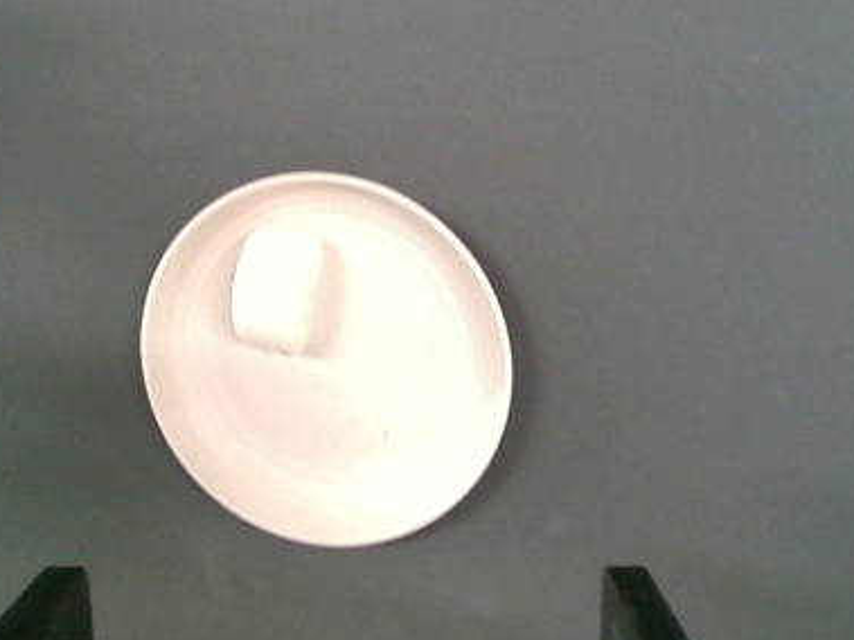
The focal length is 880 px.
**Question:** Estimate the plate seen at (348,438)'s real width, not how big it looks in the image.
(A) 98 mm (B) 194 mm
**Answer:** B

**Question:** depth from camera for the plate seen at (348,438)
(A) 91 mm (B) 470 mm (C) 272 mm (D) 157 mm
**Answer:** B

